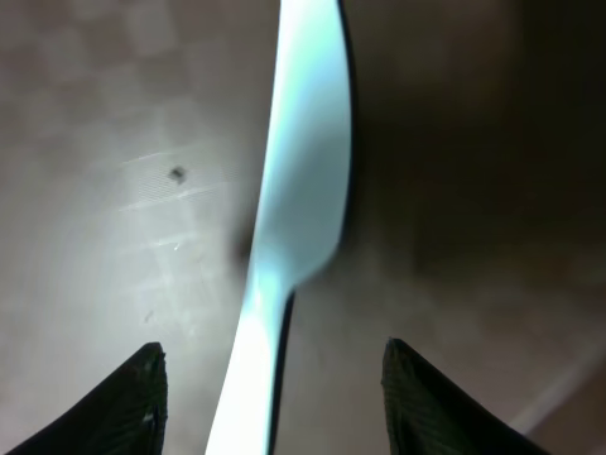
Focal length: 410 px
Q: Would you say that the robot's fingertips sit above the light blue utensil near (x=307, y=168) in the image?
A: no
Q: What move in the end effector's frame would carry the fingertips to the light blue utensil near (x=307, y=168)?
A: right: 0.8 centimetres, then up: 3.9 centimetres, then forward: 3.5 centimetres
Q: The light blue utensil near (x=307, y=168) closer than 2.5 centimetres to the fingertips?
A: no
